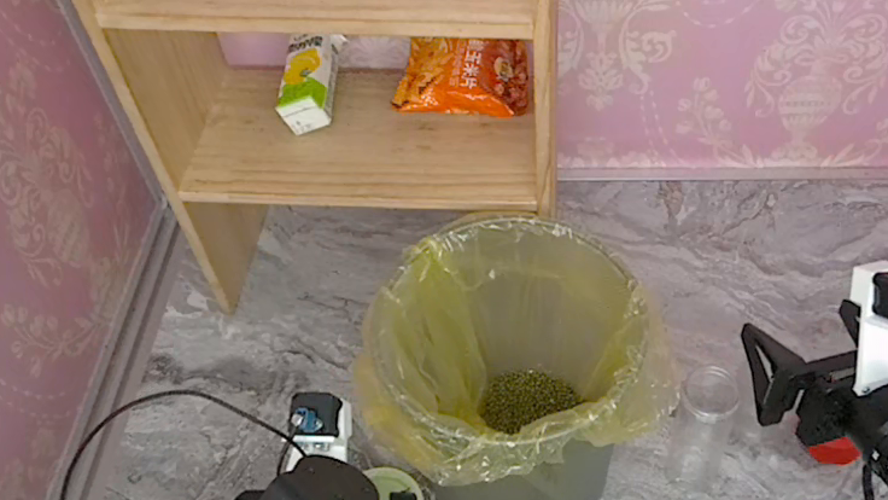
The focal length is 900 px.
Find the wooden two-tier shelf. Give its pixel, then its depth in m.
(209, 134), 0.979 m
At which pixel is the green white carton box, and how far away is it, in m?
(305, 100), 0.942 m
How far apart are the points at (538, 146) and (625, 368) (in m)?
0.242
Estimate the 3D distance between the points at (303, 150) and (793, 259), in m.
0.615
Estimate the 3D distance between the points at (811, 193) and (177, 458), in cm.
85.2
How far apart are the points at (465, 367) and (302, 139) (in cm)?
30.9
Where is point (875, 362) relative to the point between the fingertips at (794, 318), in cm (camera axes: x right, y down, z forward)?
2.9, 2.5, -10.4
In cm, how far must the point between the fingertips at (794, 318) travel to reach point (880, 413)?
12.3
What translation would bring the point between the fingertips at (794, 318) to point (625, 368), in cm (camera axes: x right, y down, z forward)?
-14.0, 4.0, -1.5
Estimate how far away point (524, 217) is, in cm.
81.8
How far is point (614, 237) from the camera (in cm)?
116.8
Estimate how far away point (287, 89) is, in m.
0.954
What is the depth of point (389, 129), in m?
0.979
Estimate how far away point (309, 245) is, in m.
1.157
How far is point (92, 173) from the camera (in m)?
1.085
